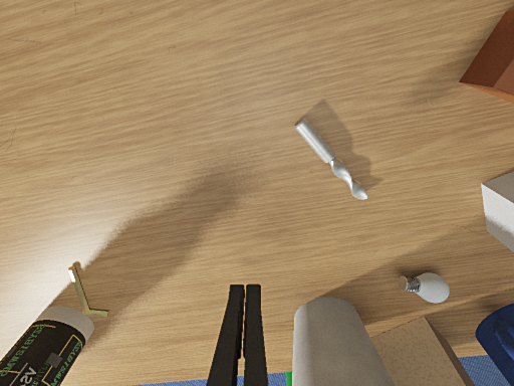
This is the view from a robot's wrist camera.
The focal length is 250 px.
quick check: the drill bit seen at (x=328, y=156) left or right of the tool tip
Right

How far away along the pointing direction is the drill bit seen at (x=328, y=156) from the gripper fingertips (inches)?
About 2 in

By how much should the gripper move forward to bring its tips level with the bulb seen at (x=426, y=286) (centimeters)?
About 4 cm

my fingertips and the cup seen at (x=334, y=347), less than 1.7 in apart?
No

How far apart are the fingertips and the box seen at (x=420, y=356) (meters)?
About 0.20 m

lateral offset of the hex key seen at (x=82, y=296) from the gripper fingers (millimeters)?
Left 163 mm

